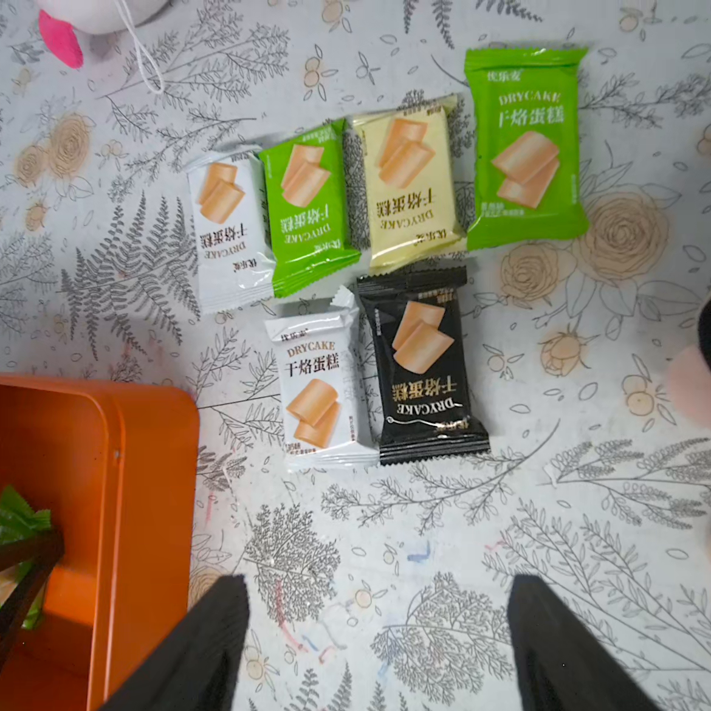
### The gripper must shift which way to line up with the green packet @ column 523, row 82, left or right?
right

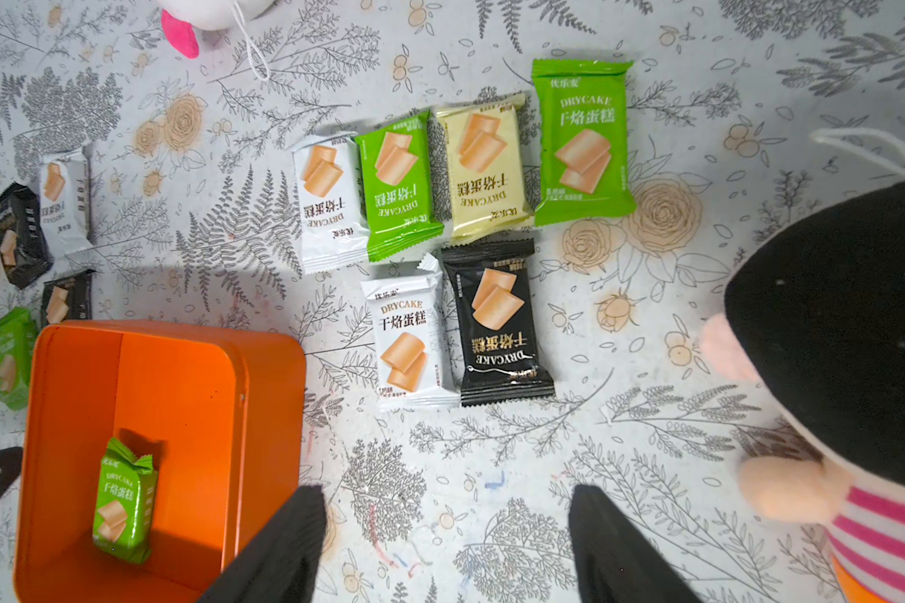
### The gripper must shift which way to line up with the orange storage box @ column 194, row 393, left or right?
left

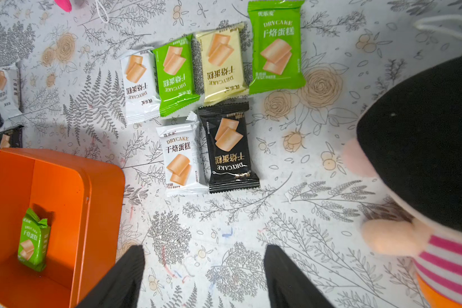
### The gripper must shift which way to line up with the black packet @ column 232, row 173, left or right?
right

